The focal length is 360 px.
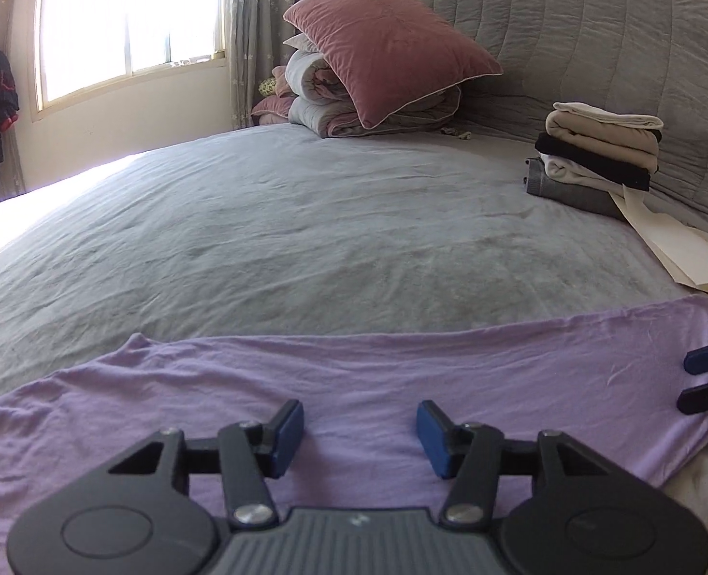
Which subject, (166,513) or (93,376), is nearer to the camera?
(166,513)

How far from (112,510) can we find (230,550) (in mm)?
27

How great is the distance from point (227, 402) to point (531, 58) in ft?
3.885

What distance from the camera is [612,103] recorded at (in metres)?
0.663

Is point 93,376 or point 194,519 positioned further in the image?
point 93,376

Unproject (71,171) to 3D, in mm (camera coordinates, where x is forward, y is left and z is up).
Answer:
(1810, 1908, 849)

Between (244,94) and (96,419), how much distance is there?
2.400 meters

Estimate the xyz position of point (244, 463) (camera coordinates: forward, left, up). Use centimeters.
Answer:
(7.7, 2.7, -4.2)

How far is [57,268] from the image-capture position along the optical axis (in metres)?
0.352

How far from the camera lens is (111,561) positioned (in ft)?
0.109

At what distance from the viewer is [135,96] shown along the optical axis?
185.3 cm

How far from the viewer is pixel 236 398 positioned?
0.186 metres

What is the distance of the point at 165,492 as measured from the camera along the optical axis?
5.7 centimetres

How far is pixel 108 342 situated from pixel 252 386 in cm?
13.8

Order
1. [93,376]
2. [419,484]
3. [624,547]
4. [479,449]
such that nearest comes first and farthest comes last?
[624,547] → [479,449] → [419,484] → [93,376]

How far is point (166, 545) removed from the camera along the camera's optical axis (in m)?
0.041

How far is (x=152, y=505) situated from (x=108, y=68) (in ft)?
9.339

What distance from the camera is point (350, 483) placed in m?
0.144

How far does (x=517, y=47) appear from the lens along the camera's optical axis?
2.861 feet

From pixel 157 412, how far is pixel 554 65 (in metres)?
1.182

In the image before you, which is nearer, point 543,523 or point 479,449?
point 543,523

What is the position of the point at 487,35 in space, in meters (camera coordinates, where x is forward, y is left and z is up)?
(0.949, -0.441, 0.875)

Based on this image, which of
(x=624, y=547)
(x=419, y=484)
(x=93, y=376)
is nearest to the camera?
(x=624, y=547)
